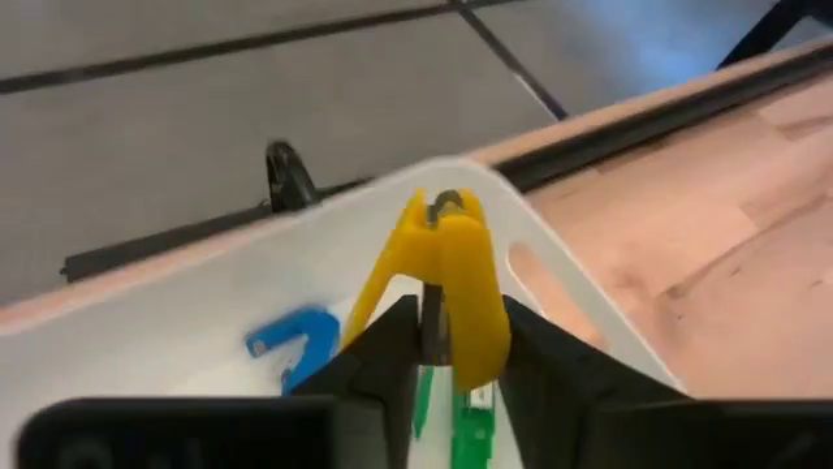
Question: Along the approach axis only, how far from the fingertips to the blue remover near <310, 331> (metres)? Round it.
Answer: About 0.07 metres

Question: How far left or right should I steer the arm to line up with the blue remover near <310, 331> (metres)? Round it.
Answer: Left: 0.06 metres

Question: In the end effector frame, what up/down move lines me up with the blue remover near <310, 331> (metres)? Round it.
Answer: Down: 0.05 metres

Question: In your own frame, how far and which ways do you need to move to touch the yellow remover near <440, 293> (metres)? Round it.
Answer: Left: 0.01 metres, up: 0.01 metres, back: 0.02 metres

